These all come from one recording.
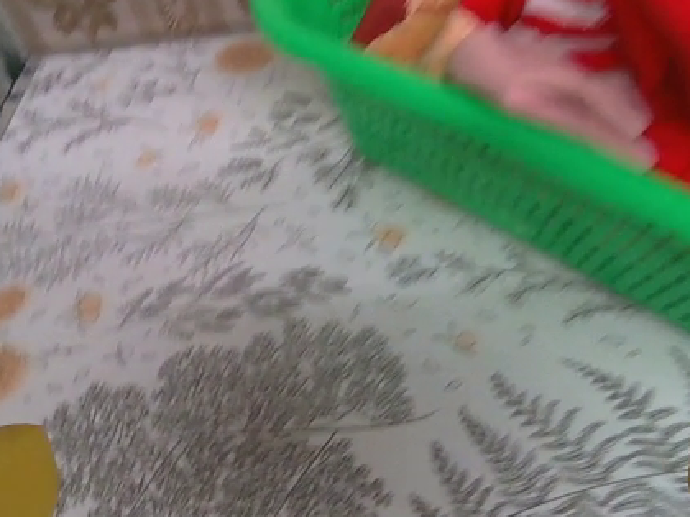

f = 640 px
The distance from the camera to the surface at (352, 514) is 23.5 cm.
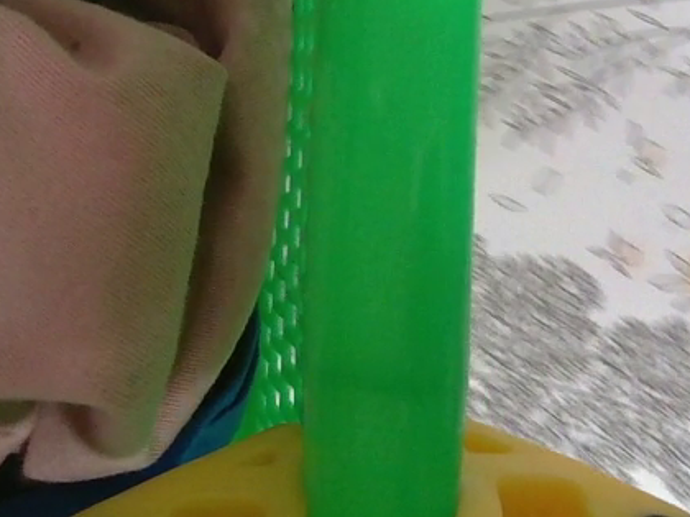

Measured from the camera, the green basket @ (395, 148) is 6.4 cm away.
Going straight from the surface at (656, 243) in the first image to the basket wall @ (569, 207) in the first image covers 3.3 cm.
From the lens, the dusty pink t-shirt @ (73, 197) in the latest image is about 9.9 cm away.
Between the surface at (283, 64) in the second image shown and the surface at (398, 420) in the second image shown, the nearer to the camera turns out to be the surface at (398, 420) in the second image shown.
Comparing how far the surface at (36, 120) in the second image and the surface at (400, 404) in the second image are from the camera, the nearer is the surface at (400, 404) in the second image.
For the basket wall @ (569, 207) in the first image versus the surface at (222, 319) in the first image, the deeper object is the surface at (222, 319) in the first image.
